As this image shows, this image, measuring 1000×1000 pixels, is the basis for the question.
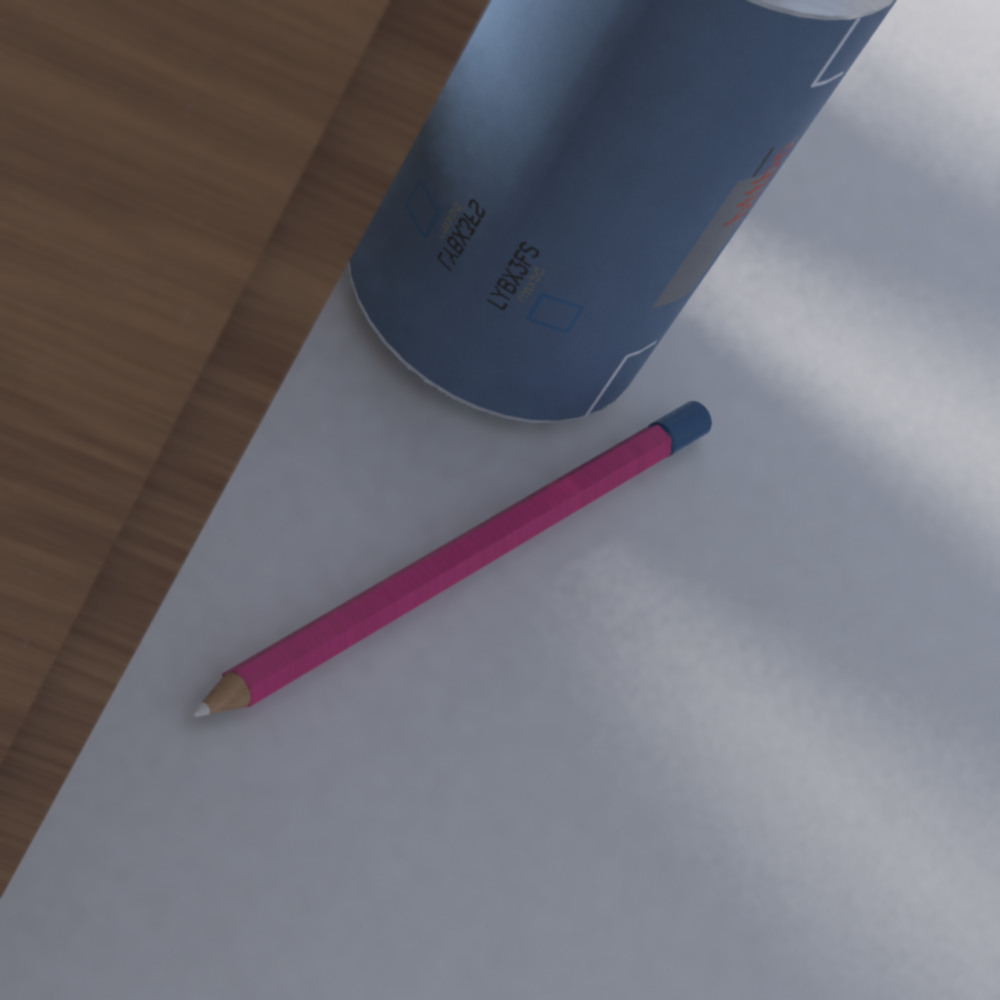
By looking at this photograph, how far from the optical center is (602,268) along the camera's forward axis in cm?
49.2

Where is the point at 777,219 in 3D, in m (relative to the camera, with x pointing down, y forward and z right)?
(-0.065, 0.607, 0.064)

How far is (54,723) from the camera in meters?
0.323

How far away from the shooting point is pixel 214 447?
0.284 metres

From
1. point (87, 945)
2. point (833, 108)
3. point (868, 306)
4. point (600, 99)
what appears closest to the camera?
point (87, 945)

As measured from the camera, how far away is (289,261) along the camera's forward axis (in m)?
0.263

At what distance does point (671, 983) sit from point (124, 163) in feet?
0.817

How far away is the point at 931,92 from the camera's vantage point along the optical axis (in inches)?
26.19

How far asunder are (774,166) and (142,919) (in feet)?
0.593

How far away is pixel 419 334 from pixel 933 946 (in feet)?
0.503

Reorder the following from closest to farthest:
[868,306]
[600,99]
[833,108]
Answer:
1. [600,99]
2. [868,306]
3. [833,108]

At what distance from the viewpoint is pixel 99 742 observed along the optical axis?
0.443 metres

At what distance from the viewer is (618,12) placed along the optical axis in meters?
0.453

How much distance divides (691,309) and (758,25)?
5.24 inches

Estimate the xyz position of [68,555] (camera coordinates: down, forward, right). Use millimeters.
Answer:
(6, 295, -48)

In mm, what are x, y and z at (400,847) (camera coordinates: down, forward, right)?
(60, 455, -17)

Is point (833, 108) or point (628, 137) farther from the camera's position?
point (833, 108)

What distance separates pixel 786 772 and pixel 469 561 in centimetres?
7.4

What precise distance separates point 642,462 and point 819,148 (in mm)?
135

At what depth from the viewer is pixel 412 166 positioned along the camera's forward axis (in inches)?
19.94

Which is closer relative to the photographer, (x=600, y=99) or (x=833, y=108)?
(x=600, y=99)

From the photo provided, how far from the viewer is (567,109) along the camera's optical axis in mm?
469

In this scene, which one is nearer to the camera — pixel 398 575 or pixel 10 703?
pixel 10 703
